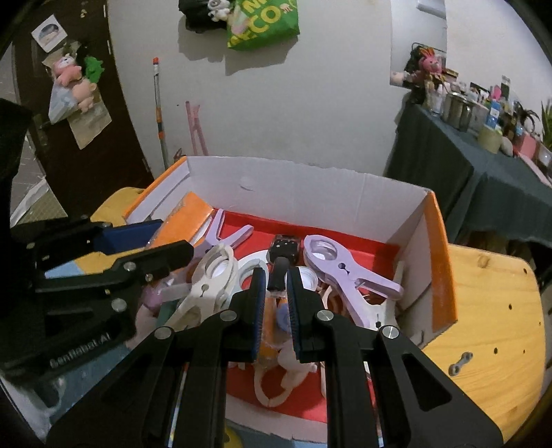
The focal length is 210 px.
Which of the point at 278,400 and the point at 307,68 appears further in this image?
the point at 307,68

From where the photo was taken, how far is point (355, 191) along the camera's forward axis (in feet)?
0.66

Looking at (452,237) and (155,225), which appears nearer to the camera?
(155,225)

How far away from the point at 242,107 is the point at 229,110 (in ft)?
0.29

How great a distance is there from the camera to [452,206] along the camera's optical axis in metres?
0.41

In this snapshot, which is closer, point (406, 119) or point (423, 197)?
point (423, 197)

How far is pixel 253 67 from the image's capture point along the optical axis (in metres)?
0.88

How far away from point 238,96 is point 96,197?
3.901 feet

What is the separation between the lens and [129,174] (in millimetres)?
1396

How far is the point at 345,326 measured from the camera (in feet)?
0.23

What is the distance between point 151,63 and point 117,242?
1458 millimetres

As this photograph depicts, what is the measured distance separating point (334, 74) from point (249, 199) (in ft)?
3.02

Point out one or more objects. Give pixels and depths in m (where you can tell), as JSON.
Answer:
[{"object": "small metal link", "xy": [461, 364]}, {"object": "wooden table", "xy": [490, 310]}, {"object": "white clip", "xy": [210, 279], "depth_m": 0.184}, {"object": "box", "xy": [345, 193], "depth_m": 0.206}]

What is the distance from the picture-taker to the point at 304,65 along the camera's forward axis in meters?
0.81

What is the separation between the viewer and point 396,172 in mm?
938

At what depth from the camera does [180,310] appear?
163mm

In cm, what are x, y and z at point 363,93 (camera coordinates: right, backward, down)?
(42.8, -83.4, -60.8)

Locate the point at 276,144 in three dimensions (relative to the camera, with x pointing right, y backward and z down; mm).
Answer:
(13, -1174, -430)
